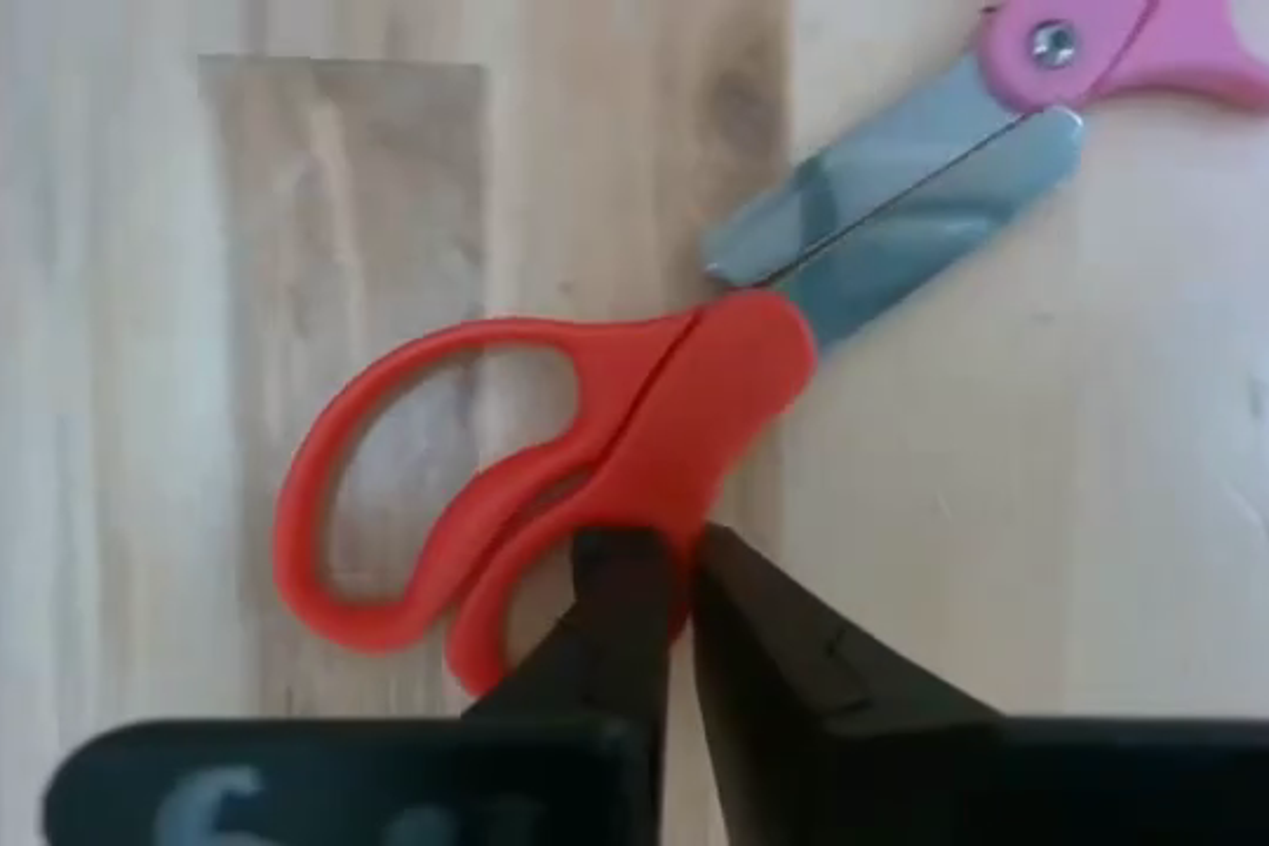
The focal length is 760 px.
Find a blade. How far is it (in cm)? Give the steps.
Position in the image: (957, 210)
Opposite edges: (805, 313), (1080, 124)
Size in pixels = √((1080 - 805)² + (313 - 124)²) = 334 px
Actual size ≈ 4.3 cm
Depth = focal length · actual size / size in pixels = 760 · 4.3 / 334 = 9.8 cm
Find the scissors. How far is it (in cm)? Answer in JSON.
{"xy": [910, 191], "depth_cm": 9.7}
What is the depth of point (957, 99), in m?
0.097
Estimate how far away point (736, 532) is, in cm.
10.2
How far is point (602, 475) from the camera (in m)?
0.097
